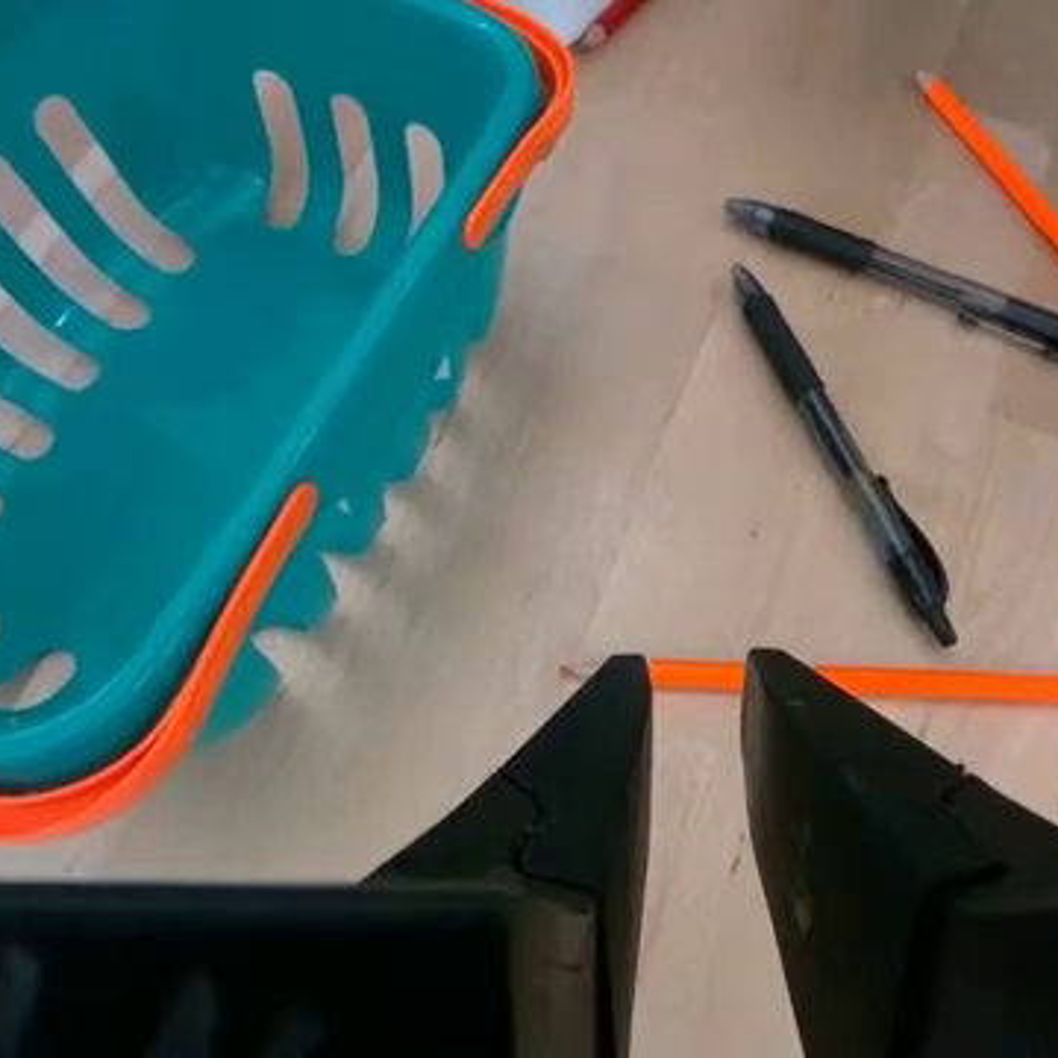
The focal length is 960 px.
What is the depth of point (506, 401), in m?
0.306
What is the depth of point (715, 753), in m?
0.263
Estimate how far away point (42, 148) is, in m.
0.277
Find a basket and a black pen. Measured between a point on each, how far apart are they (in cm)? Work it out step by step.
Basket: pixel (72, 248), depth: about 29.9 cm
Black pen: pixel (903, 545), depth: about 28.2 cm
Gap in the image plane: about 27.3 cm
Depth gap = 29.9 - 28.2 = 1.7 cm
Distance = sqrt(gap in the image plane^2 + depth gap^2) = sqrt(27.3^2 + 1.7^2) = 27.4 cm
